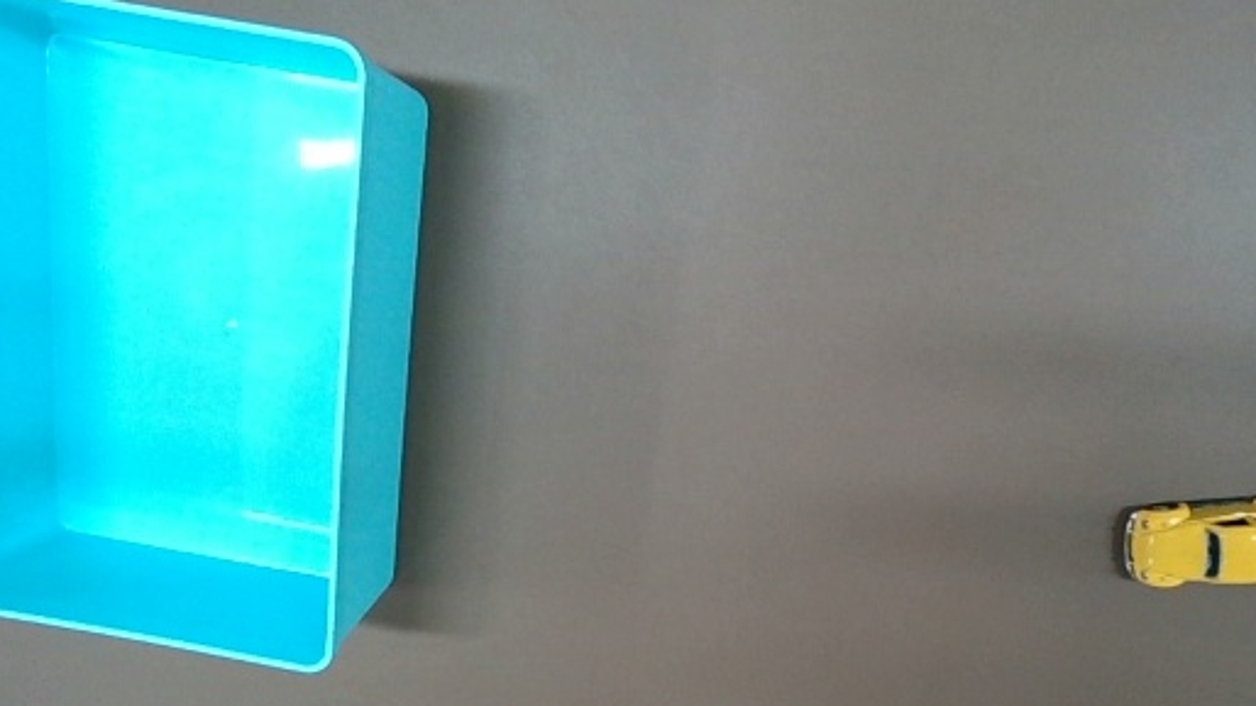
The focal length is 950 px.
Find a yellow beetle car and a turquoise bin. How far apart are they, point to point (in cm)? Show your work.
Yellow beetle car: pixel (1225, 538), depth: about 53.1 cm
Turquoise bin: pixel (194, 184), depth: about 54.9 cm
Difference across the image: about 62.7 cm
Depth difference = 54.9 - 53.1 = 1.8 cm
Straight-line distance = sqrt(difference across the image^2 + depth difference^2) = sqrt(62.7^2 + 1.8^2) = 62.7 cm
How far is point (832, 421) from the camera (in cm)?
56.3
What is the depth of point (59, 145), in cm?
54.7
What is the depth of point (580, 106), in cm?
52.7
